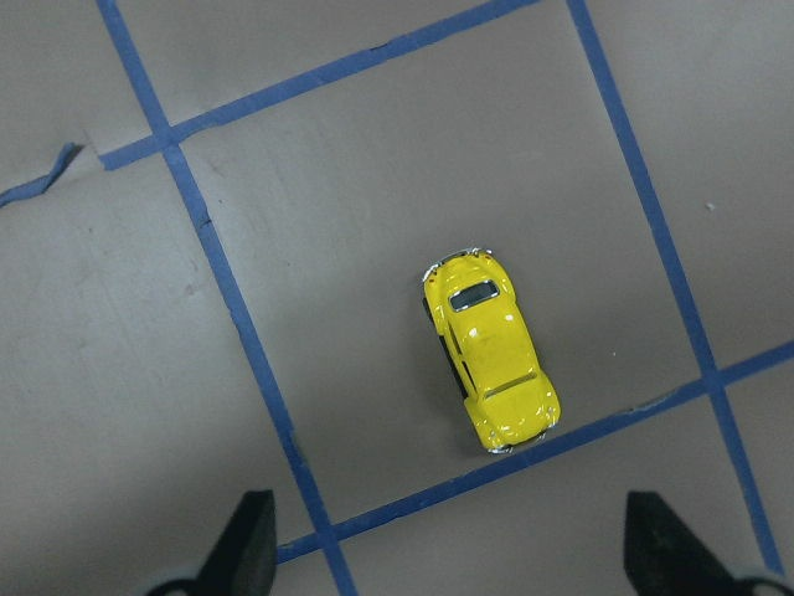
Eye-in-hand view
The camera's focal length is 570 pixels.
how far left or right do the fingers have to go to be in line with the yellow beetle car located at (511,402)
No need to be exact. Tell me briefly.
Something like 45 mm to the right.
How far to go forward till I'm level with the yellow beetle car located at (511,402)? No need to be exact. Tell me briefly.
Something like 135 mm.
